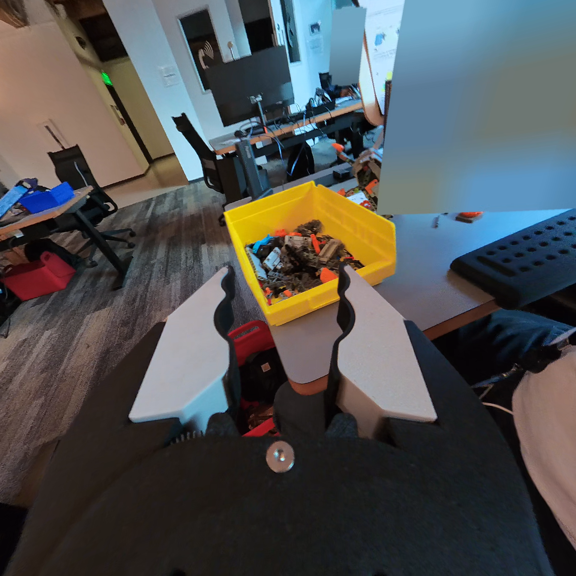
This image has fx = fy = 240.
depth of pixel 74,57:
475 cm
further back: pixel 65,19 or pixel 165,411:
pixel 65,19
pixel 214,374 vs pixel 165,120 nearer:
pixel 214,374
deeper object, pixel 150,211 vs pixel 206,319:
pixel 150,211
